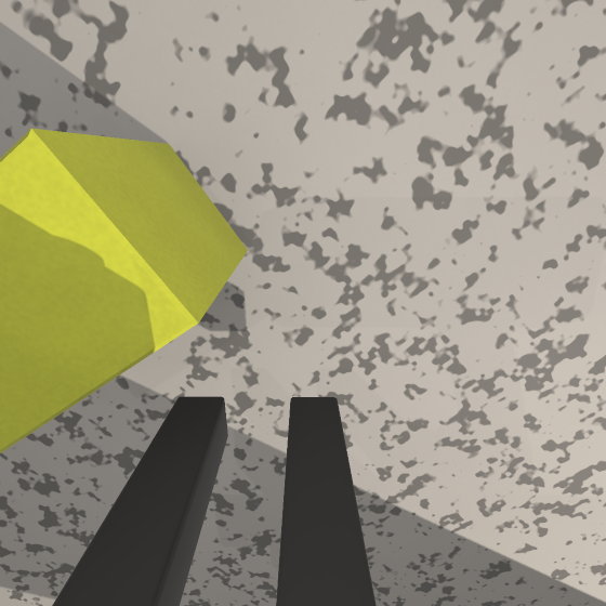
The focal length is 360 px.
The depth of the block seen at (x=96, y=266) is 4.3 cm.
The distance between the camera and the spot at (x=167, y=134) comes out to 7.6 cm.
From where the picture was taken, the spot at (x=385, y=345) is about 9.4 cm away.
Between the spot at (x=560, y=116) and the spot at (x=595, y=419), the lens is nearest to the spot at (x=560, y=116).
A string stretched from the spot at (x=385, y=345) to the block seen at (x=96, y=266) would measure 7.1 cm.
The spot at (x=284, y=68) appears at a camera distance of 7.1 cm.
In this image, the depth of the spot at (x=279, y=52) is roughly 7.0 cm.
